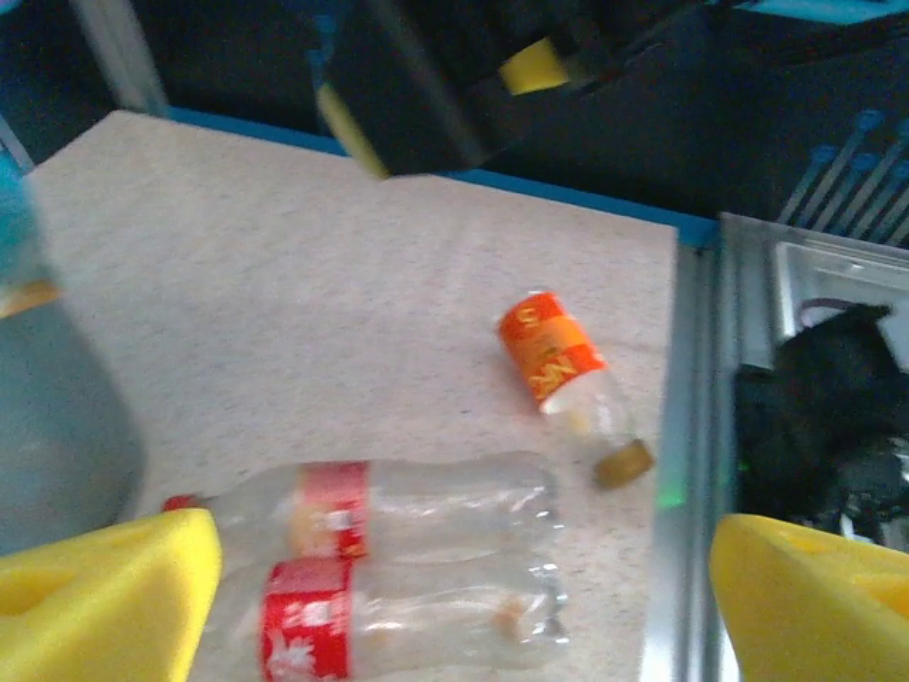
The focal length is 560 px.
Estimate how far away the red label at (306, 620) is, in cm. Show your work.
True size ≈ 4.5 cm
Endpoints: (262, 619), (350, 621)
Apparent size = √((350 - 262)² + (621 - 619)²) = 88 px
Depth = focal length · true size / apparent size = 560 · 4.5 / 88 = 28.6 cm
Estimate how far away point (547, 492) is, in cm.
34.2
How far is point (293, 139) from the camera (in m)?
0.684
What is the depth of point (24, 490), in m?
0.273
